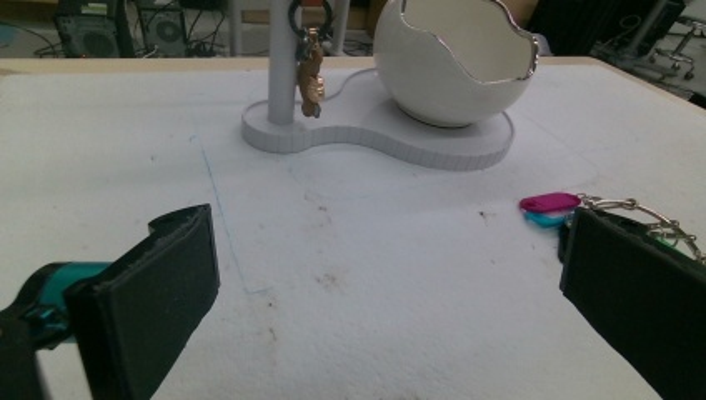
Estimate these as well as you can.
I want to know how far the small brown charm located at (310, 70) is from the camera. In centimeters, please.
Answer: about 24.9 centimeters
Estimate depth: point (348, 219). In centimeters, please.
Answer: about 23.4 centimeters
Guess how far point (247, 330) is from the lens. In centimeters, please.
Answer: about 16.8 centimeters
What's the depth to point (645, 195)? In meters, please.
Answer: about 0.318 meters
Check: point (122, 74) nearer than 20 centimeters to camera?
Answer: nope
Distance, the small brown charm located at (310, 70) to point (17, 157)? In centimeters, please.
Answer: about 19.3 centimeters
